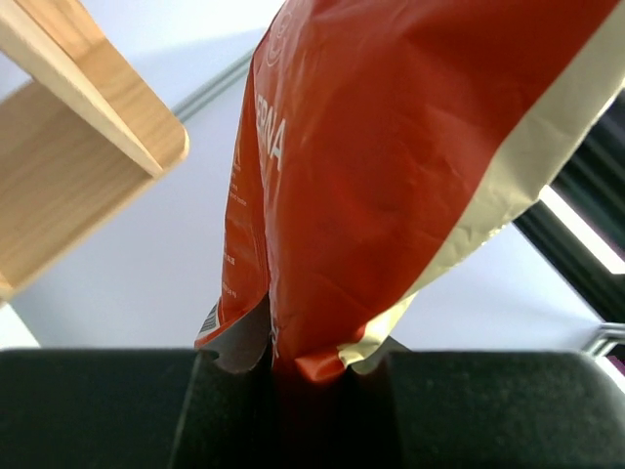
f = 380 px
The camera is separated from pixel [251, 417] by 2.4 inches.
In this image, the depth of pixel [507, 169] is roughly 2.6 inches.
The z-distance from the camera to pixel [397, 69] is 2.6 inches.
For pixel [92, 376] versus pixel [501, 95], the deeper object is pixel [501, 95].
